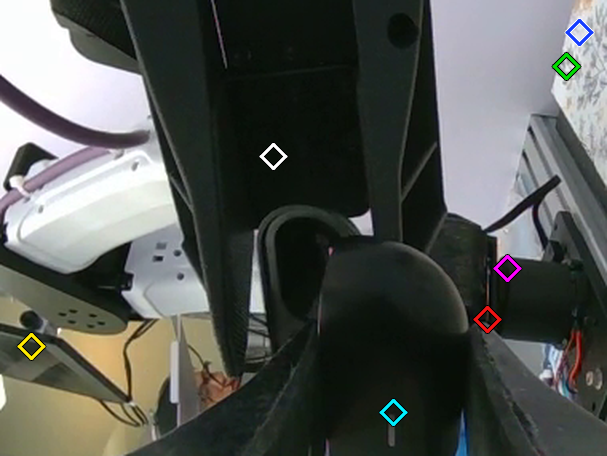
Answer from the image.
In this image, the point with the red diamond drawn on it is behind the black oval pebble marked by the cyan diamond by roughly 35cm.
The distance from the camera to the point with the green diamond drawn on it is 64cm.
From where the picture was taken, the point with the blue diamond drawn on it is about 61cm away.
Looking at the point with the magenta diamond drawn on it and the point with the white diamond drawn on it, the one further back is the point with the magenta diamond drawn on it.
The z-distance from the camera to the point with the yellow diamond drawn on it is 92cm.
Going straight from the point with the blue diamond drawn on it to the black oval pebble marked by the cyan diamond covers 58cm.
